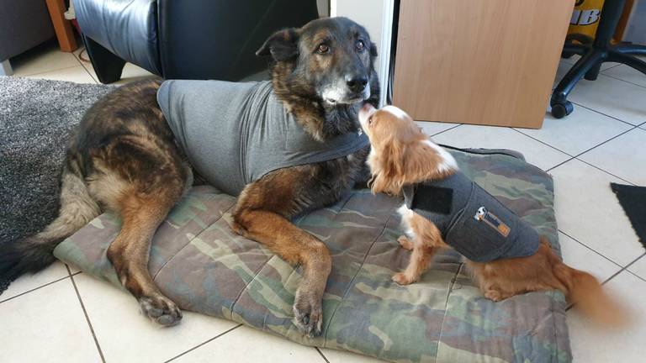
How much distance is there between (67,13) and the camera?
138 inches

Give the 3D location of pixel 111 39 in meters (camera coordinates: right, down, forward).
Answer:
(-1.19, -0.80, 2.53)

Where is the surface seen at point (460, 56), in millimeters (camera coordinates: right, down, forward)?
(748, -680, 2439)

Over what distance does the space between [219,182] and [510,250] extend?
1162 millimetres

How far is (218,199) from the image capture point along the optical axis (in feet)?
6.04

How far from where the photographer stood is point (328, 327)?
1335 mm

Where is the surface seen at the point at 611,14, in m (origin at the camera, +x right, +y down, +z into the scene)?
(1.77, -1.02, 2.74)

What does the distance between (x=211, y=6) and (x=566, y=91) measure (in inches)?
82.5

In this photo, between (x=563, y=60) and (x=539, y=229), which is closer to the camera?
(x=539, y=229)

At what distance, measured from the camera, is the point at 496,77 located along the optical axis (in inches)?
97.0

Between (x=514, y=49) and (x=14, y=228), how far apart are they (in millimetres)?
2465

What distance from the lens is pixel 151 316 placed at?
140 centimetres

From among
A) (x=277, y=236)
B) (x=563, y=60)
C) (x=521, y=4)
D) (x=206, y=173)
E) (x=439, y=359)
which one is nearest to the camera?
(x=439, y=359)

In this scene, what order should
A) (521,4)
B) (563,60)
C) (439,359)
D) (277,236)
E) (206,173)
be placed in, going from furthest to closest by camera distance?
(563,60), (521,4), (206,173), (277,236), (439,359)

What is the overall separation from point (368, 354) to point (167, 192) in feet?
3.09

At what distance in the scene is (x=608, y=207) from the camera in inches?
76.4

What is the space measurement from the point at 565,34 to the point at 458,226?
161cm

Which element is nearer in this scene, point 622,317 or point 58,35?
point 622,317

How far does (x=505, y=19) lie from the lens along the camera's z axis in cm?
230

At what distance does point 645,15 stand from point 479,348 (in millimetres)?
3544

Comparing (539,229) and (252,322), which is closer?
(252,322)

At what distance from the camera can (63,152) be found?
224 cm

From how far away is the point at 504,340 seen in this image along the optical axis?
49.6 inches
